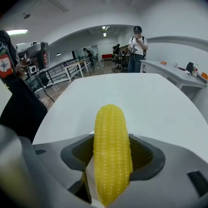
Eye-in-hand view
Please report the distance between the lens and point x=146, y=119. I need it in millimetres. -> approximately 152 mm
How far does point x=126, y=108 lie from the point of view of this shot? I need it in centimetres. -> approximately 19.9 cm
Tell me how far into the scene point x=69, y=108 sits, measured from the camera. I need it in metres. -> approximately 0.261 m
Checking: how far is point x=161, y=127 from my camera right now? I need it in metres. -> approximately 0.123 m
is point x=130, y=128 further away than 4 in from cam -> yes
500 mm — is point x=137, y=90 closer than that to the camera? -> yes
